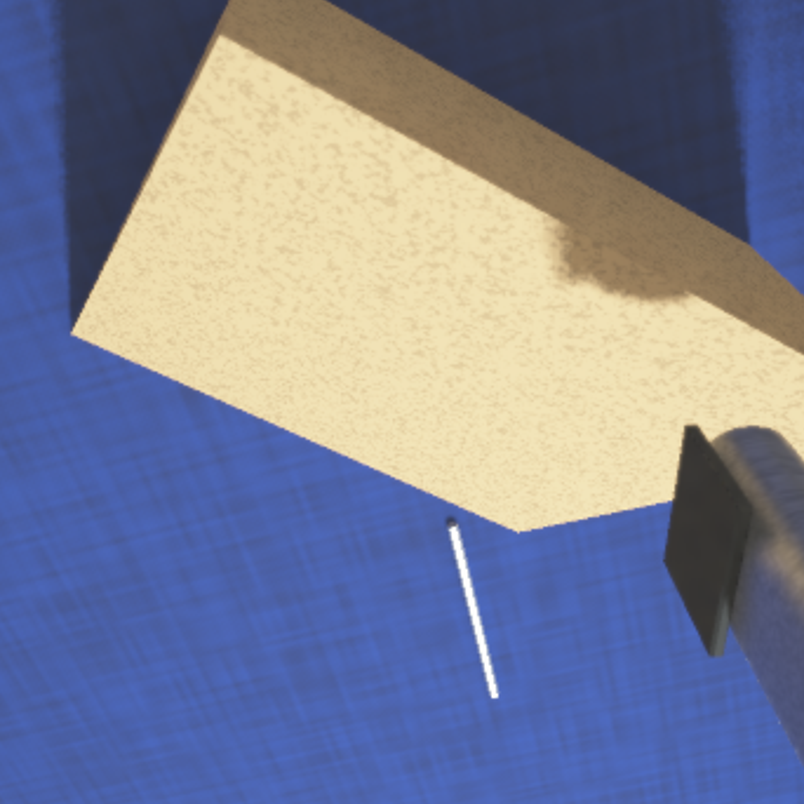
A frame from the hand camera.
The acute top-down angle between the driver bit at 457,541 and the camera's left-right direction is 78 degrees.
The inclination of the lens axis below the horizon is 58 degrees.
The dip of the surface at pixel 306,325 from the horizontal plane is 41 degrees.
